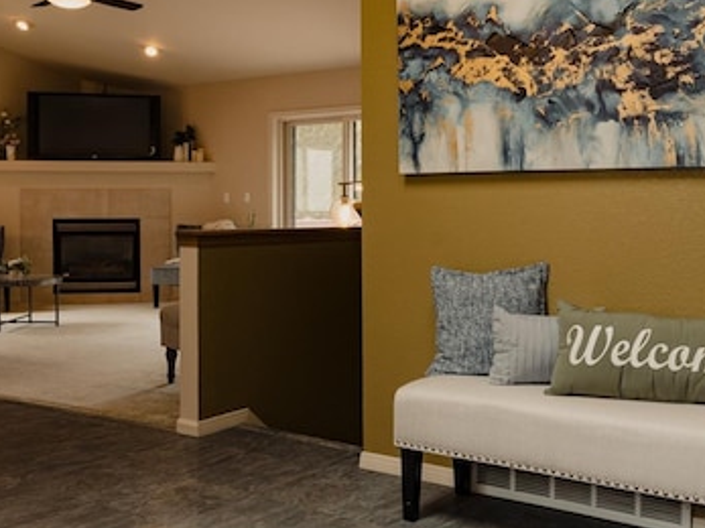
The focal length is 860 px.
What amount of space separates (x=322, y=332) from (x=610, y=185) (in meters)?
2.34

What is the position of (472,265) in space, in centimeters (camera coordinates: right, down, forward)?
(45, 0, 323)

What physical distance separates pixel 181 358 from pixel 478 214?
1.73 m

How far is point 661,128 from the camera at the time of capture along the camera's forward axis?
273cm

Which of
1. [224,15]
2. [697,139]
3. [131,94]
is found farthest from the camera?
[131,94]

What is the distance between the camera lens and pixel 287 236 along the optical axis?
15.0ft

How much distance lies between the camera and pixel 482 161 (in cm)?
314

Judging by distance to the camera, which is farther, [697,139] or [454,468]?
[454,468]

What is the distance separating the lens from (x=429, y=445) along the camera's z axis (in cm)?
283

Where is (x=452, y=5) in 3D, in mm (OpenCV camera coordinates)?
(373, -970, 3166)

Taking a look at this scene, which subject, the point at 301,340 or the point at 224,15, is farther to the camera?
the point at 224,15

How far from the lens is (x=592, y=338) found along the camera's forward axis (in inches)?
105

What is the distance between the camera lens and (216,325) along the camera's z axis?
4242 millimetres

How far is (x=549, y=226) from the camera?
3040 mm

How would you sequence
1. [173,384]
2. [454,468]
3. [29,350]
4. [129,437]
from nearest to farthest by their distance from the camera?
[454,468] < [129,437] < [173,384] < [29,350]

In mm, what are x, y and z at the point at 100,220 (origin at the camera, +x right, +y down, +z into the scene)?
(-2868, -505, 10027)

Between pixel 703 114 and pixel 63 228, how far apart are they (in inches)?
338

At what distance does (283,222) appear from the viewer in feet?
32.6

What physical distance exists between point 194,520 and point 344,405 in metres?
2.19

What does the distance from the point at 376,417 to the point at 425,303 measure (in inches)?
20.7

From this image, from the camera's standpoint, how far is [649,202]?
2803mm

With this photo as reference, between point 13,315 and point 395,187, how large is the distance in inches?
262

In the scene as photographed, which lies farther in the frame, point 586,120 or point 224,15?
point 224,15
